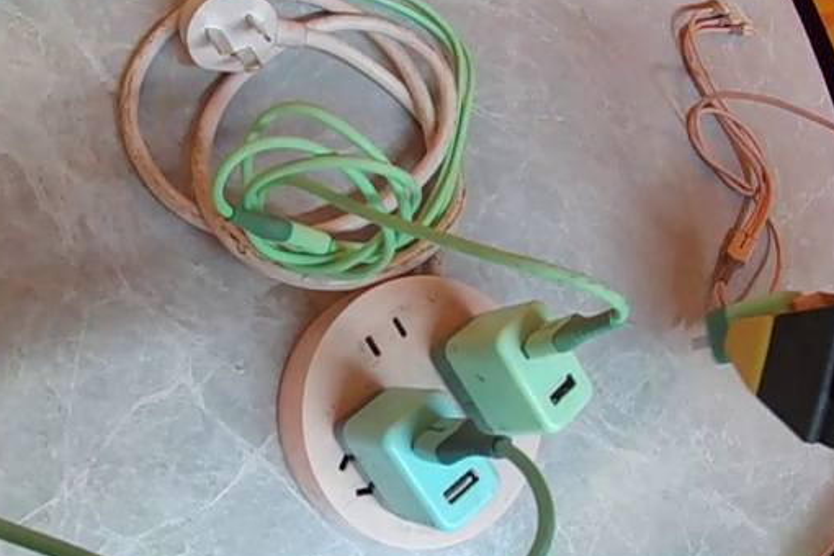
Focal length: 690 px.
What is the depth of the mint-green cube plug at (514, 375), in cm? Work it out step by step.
Actual size ≈ 4.5 cm
Edges: (476, 318), (553, 432)
Size in pixels = √((553 − 476)² + (432 − 318)²) = 138 px
Distance from the camera = focal length × actual size ÷ size in pixels = 690 × 4.5 ÷ 138 = 22.5 cm
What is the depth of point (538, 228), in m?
0.314
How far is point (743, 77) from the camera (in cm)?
41.1
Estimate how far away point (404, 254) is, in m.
0.278
